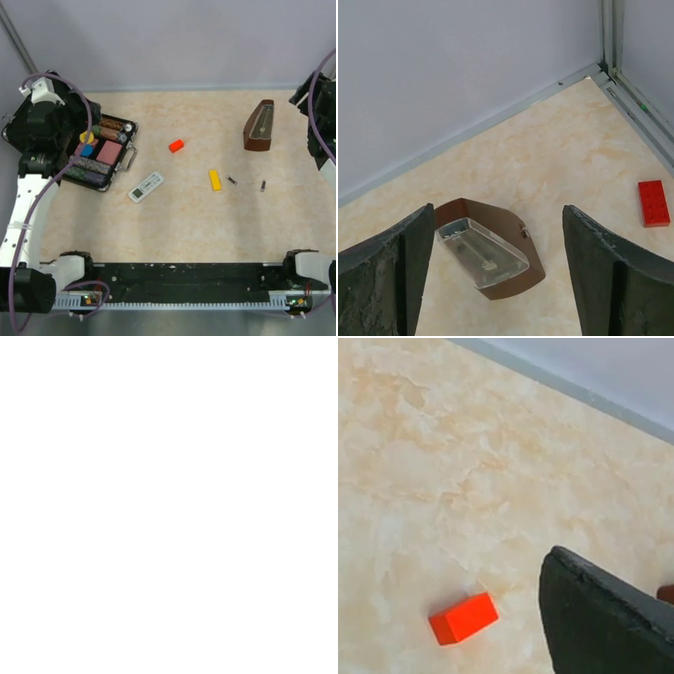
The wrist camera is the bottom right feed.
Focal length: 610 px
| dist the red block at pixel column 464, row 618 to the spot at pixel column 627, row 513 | 0.286 metres |
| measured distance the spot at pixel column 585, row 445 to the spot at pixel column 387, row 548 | 0.296 metres |
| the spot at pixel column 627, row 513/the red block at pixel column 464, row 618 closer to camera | The red block at pixel column 464, row 618 |
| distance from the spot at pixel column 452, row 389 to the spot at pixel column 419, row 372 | 0.039 metres |
